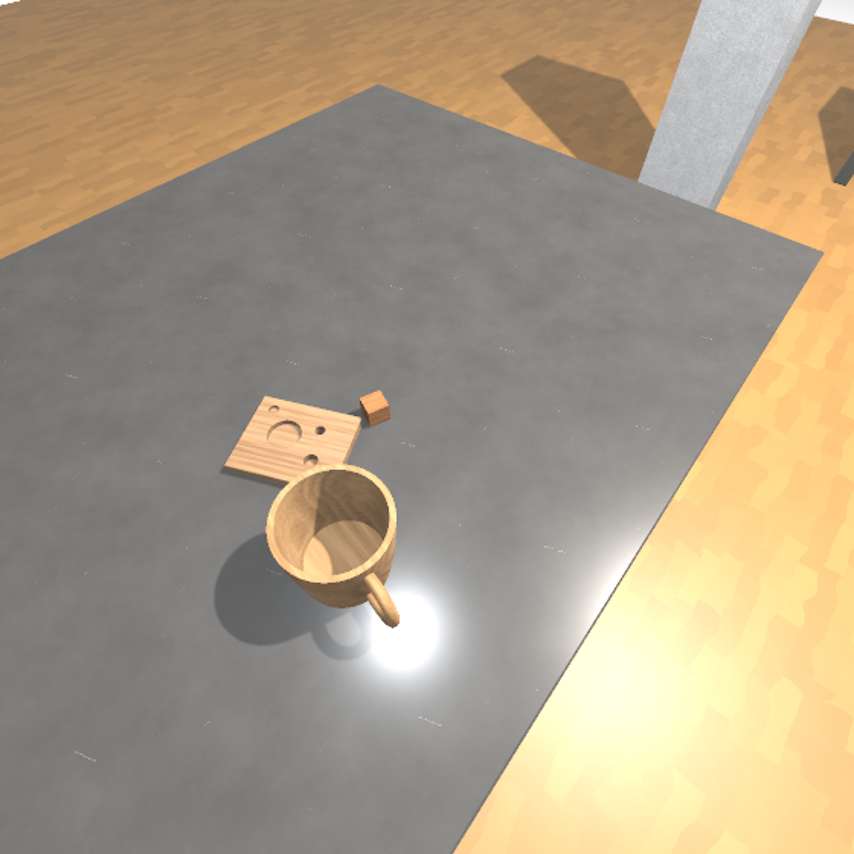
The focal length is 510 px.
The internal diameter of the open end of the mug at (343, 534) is 8.5 centimetres.
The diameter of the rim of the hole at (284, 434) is 3.5 centimetres.
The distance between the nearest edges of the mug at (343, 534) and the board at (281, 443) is 2.5 centimetres.
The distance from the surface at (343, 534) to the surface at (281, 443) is 12.4 centimetres.
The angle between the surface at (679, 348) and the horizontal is 0 deg.
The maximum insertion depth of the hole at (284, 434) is 0.6 centimetres.
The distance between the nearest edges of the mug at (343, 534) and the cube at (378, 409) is 10.2 centimetres.
